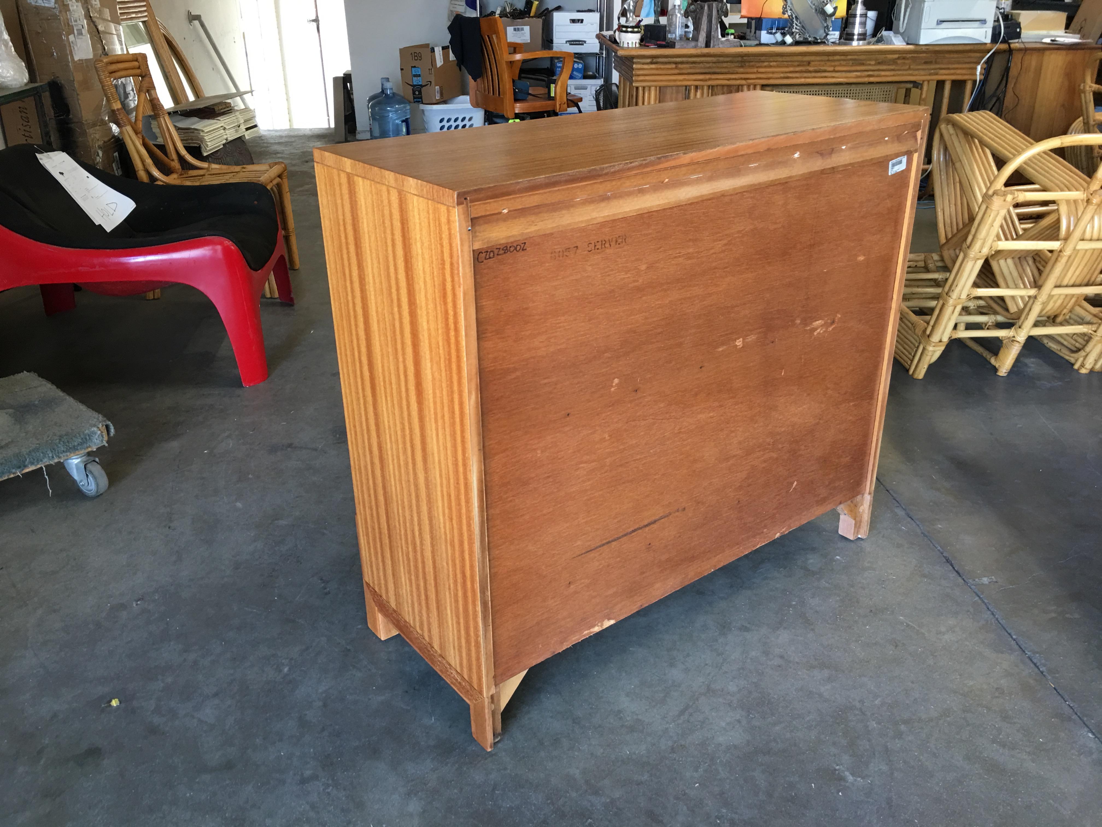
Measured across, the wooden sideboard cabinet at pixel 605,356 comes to 4 ft.
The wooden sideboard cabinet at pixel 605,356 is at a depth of 7 ft.
